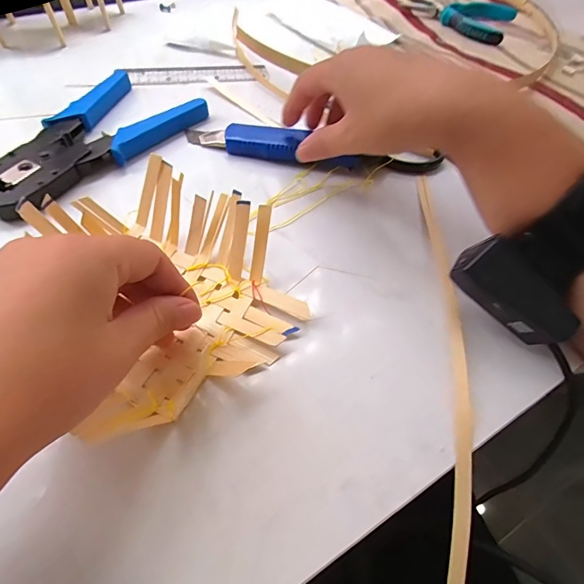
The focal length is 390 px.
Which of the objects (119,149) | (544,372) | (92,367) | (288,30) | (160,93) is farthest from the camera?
(288,30)

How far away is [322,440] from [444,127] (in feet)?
0.611

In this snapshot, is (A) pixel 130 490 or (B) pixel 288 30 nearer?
(A) pixel 130 490

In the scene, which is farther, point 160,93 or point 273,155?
point 160,93

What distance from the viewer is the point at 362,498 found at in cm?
19.2

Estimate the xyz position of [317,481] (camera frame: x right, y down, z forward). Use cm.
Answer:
(1.3, 9.6, 19.6)

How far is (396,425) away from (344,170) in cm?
21.3

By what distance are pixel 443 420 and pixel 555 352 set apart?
0.082m

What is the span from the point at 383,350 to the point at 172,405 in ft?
0.415

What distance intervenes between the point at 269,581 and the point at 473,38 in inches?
23.40

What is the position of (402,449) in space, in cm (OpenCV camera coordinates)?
(5.9, 8.4, 20.5)

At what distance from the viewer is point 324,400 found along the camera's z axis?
8.63 inches

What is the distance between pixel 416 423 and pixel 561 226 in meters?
0.132

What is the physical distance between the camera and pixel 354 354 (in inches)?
9.42

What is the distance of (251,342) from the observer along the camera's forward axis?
23.8 centimetres

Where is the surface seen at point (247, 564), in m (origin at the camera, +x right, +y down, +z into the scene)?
(-0.020, 0.124, 0.177)

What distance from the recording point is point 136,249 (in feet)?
0.583

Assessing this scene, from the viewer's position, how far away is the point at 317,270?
27.6 centimetres

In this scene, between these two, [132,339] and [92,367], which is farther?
[132,339]

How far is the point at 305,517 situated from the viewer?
18.7 cm

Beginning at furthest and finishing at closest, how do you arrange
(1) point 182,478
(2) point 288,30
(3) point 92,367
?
(2) point 288,30 → (1) point 182,478 → (3) point 92,367

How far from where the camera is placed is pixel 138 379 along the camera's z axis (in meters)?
0.222

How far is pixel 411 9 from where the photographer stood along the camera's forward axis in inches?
20.94
